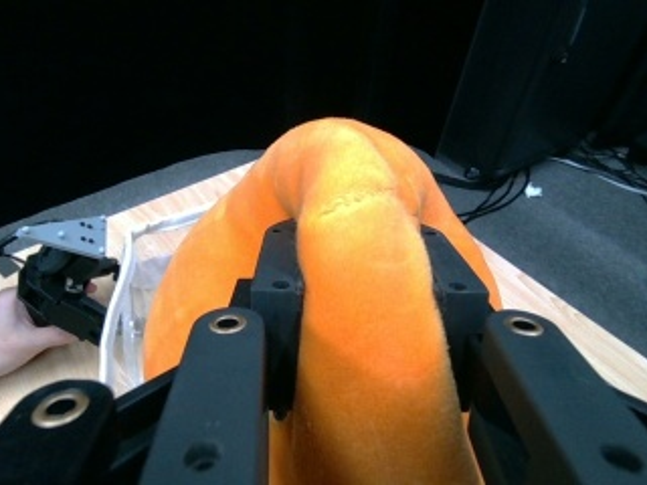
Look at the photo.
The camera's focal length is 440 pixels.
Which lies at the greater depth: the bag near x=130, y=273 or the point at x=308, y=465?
The bag near x=130, y=273
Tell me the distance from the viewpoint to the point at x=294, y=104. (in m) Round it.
1.48m
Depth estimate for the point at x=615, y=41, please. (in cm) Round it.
147cm
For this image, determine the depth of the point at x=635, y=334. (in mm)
1246mm
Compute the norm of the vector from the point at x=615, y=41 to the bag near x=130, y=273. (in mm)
1755mm
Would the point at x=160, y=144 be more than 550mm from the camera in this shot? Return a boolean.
True
